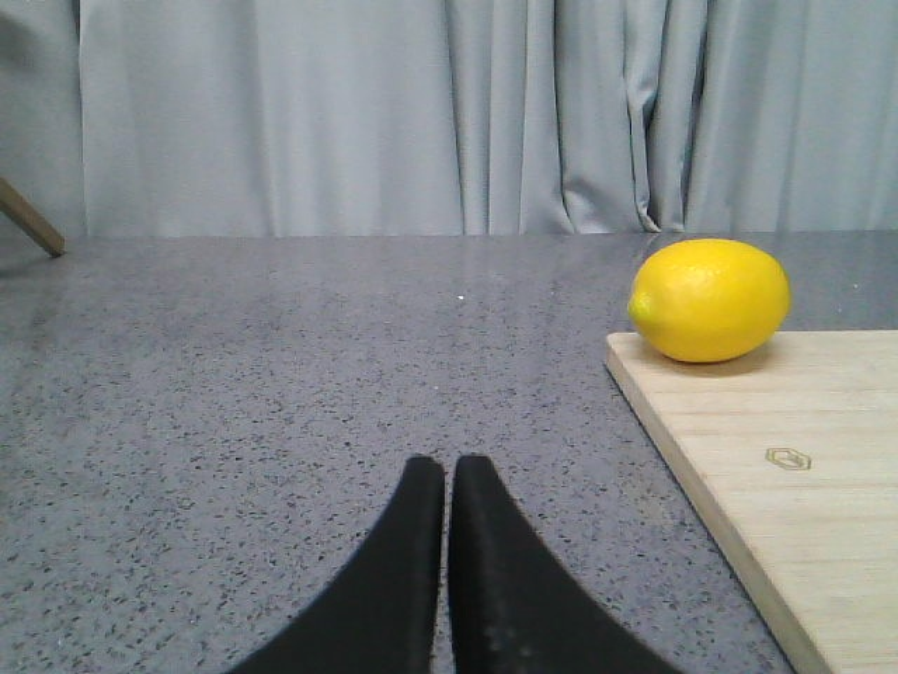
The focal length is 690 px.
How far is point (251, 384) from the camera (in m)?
0.39
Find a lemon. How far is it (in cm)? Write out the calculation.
Pixel: (709, 298)
Endpoints: (629, 300), (789, 300)
Size in the image = 789 - 629 = 160 px
Actual size ≈ 7.9 cm
Depth = focal length * actual size / size in the image = 690 * 7.9 / 160 = 34.1 cm
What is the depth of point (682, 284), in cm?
34.2
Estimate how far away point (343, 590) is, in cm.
7.2
